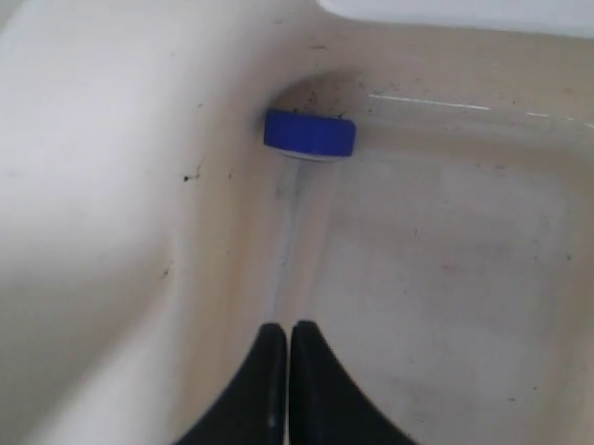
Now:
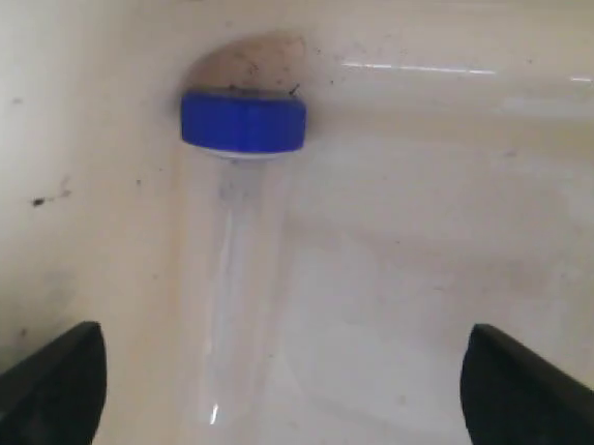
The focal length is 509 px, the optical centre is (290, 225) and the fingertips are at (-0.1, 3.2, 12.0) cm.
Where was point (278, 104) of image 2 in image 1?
[337, 122]
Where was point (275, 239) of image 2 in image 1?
[322, 227]
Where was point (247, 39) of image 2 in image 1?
[314, 76]
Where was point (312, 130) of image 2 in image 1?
[356, 145]
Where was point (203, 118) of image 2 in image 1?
[284, 128]
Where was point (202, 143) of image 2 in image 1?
[280, 146]
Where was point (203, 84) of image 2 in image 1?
[277, 107]
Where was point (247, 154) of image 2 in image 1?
[314, 156]
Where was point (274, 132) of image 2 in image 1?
[333, 142]
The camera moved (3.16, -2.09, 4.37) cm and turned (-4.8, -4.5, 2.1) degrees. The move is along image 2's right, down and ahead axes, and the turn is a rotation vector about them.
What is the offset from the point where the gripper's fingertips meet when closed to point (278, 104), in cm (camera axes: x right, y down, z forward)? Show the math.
In image 1: (337, 122)
Lens distortion: small
Without the rotation = (337, 122) rotated by (4.8, 4.5, -2.1) degrees = (374, 73)
Disparity in x = 374 − 278 = 96 px
Pixels from centre = 374 − 290 = 84 px
Depth = (focal length × move right − pixels from centre × move ahead) ÷ disparity = (509 × 3.16 − 84 × 4.37) ÷ 96 = (1608.44 − 367.08) ÷ 96 = 1241.36 ÷ 96 = 12.9 cm
Right of the camera = (x − centre x) × depth ÷ focal length = (278 − 290) × 12.9 ÷ 509 = -0.3 cm
Down from the camera = (y − centre y) × depth ÷ focal length = (104 − 225) × 12.9 ÷ 509 = -3.1 cm
From the fingertips = (right, down, depth) − fingertips = (-0.3, -3.1, 12.9) − (-0.1, 3.2, 12.0) = (-0.2, -6.3, 0.9) cm
Is that point where the fingertips would close? no
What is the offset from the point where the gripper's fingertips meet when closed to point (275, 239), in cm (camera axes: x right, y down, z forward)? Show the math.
In image 1: (322, 227)
Lens distortion: small
Without the rotation = (322, 227) rotated by (4.8, 4.5, -2.1) degrees = (362, 182)
Disparity in x = 362 − 275 = 87 px
Pixels from centre = 362 − 290 = 72 px
Depth = (focal length × move right − pixels from centre × move ahead) ÷ disparity = (509 × 3.16 − 72 × 4.37) ÷ 87 = (1608.44 − 314.64) ÷ 87 = 1293.8 ÷ 87 = 14.9 cm
Right of the camera = (x − centre x) × depth ÷ focal length = (275 − 290) × 14.9 ÷ 509 = -0.4 cm
Down from the camera = (y − centre y) × depth ÷ focal length = (239 − 225) × 14.9 ÷ 509 = 0.4 cm
From the fingertips = (right, down, depth) − fingertips = (-0.4, 0.4, 14.9) − (-0.1, 3.2, 12.0) = (-0.3, -2.8, 2.9) cm
Is that point where the fingertips would close? no
